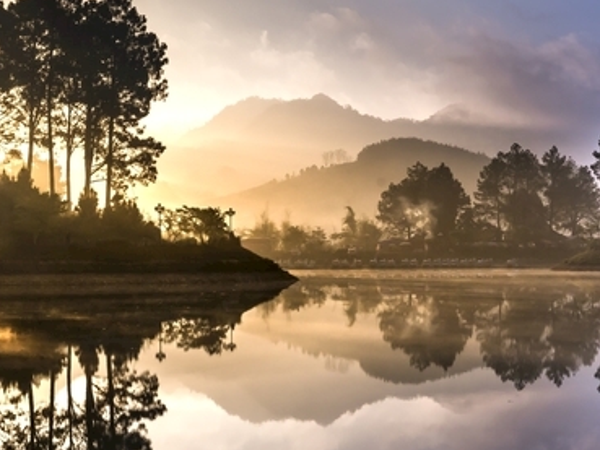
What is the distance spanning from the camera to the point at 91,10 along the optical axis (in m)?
68.2

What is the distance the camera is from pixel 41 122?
68.8m

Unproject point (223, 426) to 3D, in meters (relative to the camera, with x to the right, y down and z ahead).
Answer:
(-1.45, 3.67, 16.57)

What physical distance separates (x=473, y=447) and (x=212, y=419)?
471 centimetres

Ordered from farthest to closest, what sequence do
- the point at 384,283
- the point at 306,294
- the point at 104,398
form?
1. the point at 384,283
2. the point at 306,294
3. the point at 104,398

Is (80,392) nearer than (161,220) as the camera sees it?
Yes

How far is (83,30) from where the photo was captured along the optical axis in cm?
6674

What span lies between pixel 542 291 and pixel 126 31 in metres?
36.3

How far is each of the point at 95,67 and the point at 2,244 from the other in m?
21.5

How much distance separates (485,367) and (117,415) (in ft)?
36.5

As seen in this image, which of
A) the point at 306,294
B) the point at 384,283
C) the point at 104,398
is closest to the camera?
the point at 104,398

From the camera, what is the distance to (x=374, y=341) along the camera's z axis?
3018 cm

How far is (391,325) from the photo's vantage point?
117 feet

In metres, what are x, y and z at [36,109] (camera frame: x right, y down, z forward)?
(-20.69, -9.07, 67.76)

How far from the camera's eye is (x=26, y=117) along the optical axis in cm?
6819

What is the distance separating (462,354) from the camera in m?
27.0

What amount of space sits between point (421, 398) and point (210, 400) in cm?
450

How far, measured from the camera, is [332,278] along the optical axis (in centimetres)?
7387

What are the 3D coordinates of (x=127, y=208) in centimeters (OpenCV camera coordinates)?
(-1181, -111, 6009)

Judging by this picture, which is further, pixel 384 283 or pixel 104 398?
pixel 384 283

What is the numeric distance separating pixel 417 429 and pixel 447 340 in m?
14.1

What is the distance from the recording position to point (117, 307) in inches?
1576
